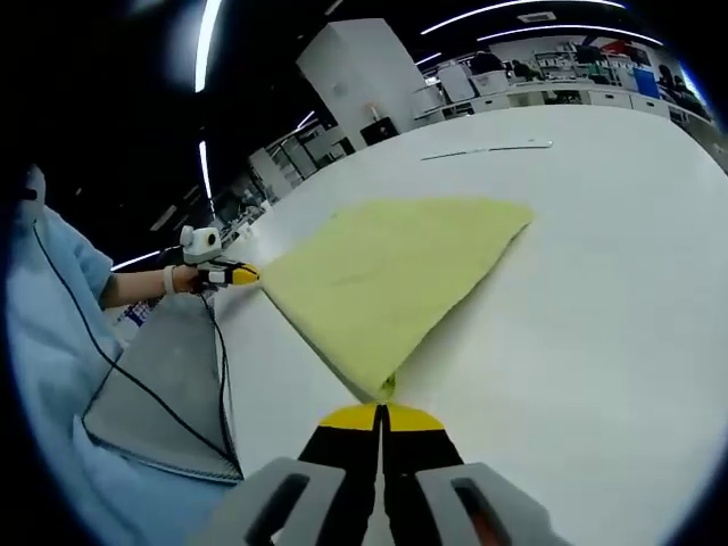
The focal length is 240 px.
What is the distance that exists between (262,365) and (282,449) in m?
0.108

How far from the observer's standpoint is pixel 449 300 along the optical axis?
0.516 feet

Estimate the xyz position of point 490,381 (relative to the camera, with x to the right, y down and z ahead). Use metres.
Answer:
(0.060, 0.049, 0.110)

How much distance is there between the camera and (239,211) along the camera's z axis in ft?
15.864

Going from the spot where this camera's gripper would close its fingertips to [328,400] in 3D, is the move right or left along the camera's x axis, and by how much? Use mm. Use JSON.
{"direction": "left", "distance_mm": 45}

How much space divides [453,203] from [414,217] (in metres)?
0.051

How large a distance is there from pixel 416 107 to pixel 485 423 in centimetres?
291.4

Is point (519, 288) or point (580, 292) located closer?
point (580, 292)

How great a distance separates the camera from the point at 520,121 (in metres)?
0.443

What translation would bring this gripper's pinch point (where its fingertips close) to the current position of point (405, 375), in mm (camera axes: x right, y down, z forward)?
(6, -3, 12)

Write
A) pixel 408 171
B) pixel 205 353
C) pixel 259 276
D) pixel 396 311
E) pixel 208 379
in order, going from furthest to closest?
pixel 408 171 > pixel 259 276 > pixel 205 353 > pixel 208 379 > pixel 396 311

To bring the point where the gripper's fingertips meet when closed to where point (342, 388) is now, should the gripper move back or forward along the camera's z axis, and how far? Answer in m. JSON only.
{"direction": "forward", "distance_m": 0.028}

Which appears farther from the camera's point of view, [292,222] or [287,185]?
[287,185]

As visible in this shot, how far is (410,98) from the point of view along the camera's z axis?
224.4cm

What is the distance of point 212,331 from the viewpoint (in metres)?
0.388

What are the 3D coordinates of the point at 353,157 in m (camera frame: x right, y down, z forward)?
(-0.135, -0.757, 1.218)

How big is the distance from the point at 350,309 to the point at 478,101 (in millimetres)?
2372

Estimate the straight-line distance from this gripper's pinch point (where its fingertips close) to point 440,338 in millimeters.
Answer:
43

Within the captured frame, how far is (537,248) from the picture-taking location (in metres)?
0.154

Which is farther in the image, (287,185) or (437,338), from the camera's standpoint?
(287,185)

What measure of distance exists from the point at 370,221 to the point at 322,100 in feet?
11.382

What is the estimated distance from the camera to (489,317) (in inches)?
5.46

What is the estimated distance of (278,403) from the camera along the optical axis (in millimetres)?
174

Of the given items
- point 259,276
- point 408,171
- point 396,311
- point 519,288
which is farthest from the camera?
point 408,171

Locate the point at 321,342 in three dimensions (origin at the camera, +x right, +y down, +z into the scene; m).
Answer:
(-0.047, 0.045, 0.198)

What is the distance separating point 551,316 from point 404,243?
0.160 meters

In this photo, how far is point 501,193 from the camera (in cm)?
23.2
